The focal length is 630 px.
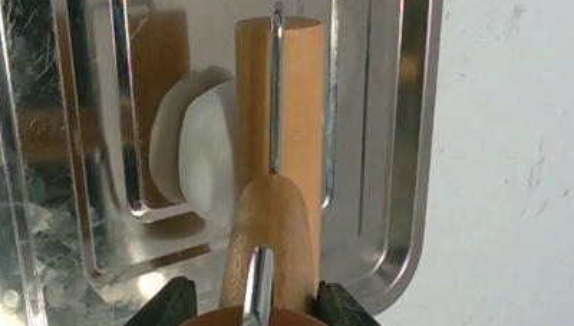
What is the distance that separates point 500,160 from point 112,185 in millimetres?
273

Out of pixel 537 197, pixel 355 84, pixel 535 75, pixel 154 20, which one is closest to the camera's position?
pixel 154 20

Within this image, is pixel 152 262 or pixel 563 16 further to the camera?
pixel 563 16

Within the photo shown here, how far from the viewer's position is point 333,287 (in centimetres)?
13.0

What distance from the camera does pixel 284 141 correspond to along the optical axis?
17.6 cm

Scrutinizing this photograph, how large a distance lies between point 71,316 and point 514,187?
0.315 metres

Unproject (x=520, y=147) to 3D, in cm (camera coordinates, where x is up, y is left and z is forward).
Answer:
(1.0, -15.7, 42.8)

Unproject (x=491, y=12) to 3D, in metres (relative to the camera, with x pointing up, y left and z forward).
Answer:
(0.086, -0.118, 0.371)

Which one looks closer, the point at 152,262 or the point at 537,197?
the point at 152,262

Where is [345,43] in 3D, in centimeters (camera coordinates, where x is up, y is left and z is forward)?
(5.6, -2.7, 30.1)

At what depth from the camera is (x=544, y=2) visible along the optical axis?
0.405m

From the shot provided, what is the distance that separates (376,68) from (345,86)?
0.024 metres

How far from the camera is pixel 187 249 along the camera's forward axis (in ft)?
0.877

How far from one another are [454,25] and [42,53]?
0.228 metres

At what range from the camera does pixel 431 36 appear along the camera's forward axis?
34.0 centimetres

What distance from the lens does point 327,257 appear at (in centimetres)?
32.5

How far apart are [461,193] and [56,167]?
259 millimetres

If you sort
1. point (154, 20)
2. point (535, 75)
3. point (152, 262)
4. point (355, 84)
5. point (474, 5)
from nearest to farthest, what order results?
1. point (154, 20)
2. point (152, 262)
3. point (355, 84)
4. point (474, 5)
5. point (535, 75)

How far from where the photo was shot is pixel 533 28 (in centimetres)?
40.3

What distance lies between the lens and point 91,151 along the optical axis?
0.230m

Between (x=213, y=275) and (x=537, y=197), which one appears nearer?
(x=213, y=275)

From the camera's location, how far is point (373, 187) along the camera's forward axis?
0.338m

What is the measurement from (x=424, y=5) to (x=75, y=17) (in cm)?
18.6
